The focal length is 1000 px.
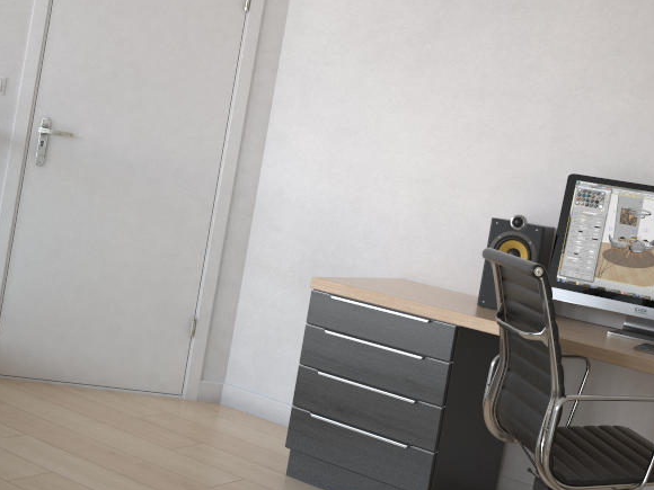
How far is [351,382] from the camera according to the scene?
356cm

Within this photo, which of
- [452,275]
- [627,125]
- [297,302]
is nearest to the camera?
[627,125]

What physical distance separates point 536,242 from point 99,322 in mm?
2088

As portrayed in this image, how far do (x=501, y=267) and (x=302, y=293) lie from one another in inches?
61.2

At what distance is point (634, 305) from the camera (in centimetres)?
340

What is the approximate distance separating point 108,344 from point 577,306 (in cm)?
213

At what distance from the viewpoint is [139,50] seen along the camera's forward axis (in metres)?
4.51

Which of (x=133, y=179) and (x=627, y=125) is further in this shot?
(x=133, y=179)

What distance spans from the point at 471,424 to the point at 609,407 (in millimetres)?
525

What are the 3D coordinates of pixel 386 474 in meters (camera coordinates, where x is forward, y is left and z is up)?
(3.48, -0.21, -0.79)

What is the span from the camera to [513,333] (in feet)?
9.35

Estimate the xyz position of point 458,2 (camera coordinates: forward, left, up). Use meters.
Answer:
(4.06, -0.54, 1.00)

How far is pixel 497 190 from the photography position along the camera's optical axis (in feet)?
12.9

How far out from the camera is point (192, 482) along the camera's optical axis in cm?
356

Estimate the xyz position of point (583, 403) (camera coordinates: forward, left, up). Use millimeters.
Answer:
(3683, -953, -592)

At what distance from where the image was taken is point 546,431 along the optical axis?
2.69 meters

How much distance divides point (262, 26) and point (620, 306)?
2.13 m

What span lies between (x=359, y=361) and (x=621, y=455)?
3.33 ft

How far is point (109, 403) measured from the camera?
4.42m

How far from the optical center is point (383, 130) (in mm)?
4250

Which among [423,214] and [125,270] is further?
[125,270]

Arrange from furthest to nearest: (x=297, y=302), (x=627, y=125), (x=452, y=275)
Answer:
(x=297, y=302) > (x=452, y=275) > (x=627, y=125)

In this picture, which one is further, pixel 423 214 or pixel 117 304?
pixel 117 304
